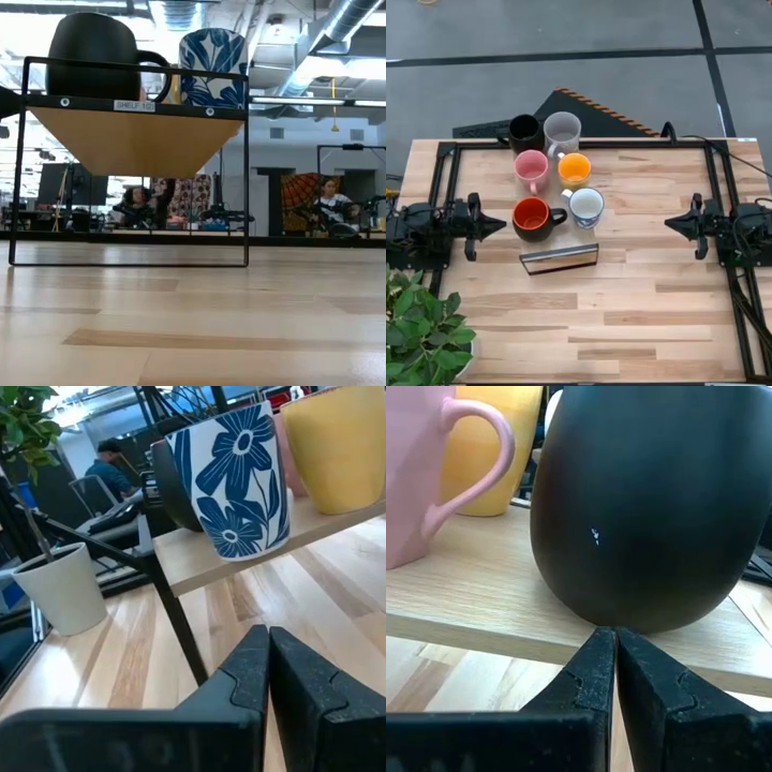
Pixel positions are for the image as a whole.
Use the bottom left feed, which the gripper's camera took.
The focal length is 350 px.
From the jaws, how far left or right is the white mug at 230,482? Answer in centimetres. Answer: 1.6cm left
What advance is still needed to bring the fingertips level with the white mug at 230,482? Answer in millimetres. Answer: approximately 171mm
